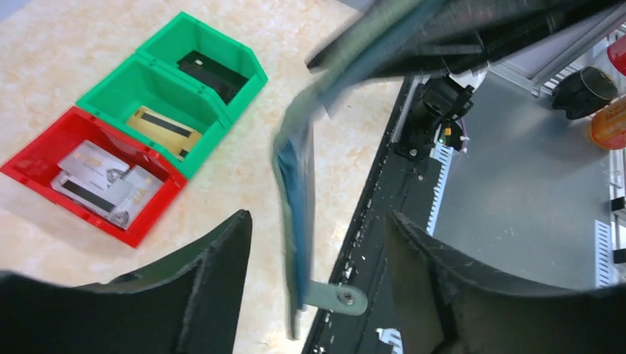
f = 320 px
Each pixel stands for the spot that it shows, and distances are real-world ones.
Q: What's the distance between pixel (600, 112) and pixel (36, 66)? A rough figure will do.
A: 1172 mm
Q: Using depth, how far is pixel (46, 248) from pixel (482, 273)? A rough figure will do.
A: 550 mm
Q: Does pixel (482, 273) or pixel (355, 226) sit farther from the camera?
A: pixel (355, 226)
